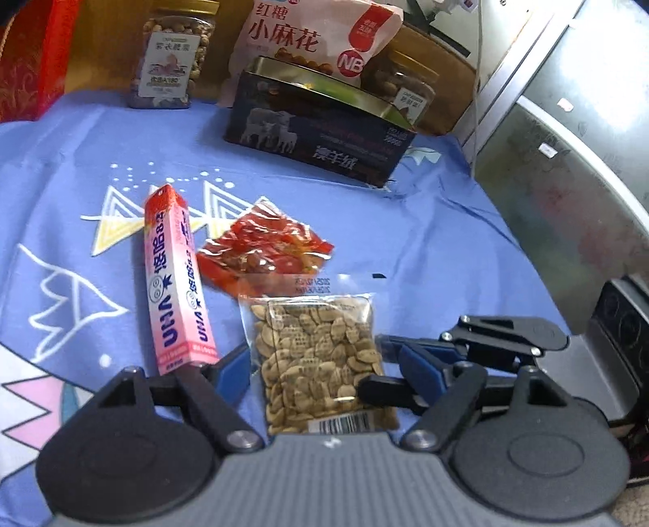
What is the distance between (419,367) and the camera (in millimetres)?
116

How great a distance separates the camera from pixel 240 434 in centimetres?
6.0

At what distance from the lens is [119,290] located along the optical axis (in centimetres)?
14.1

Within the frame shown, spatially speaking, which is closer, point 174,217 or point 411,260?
point 174,217

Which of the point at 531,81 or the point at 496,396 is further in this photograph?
the point at 531,81

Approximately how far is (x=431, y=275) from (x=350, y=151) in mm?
166

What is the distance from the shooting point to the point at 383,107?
0.391 metres

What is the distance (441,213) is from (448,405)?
13.38 inches

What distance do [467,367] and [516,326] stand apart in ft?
0.384

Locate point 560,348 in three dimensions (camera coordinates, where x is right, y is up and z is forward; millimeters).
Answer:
(156, -47, 158)

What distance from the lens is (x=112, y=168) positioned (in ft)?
0.622

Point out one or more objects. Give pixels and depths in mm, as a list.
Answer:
- pink UHA candy box [175,279]: 132 mm
- dark open-topped box [320,125]: 294 mm
- pink twist-snack bag [320,36]: 315 mm
- red snack packet [264,251]: 193 mm
- blue cloth [426,243]: 306 mm

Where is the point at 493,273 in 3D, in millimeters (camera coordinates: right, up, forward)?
(204, 7, 343)

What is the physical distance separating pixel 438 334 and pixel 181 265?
193 mm

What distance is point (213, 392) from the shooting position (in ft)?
0.253

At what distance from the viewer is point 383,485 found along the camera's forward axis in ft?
0.151

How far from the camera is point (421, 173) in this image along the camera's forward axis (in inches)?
17.39

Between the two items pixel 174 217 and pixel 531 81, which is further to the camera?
pixel 531 81
